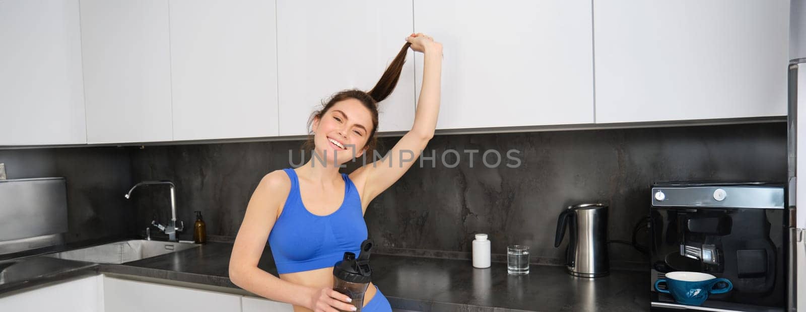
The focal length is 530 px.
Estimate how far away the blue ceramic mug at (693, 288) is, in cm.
135.0
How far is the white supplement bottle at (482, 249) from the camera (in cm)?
194.6
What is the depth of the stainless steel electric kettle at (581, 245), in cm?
175.6
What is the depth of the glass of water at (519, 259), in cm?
184.1
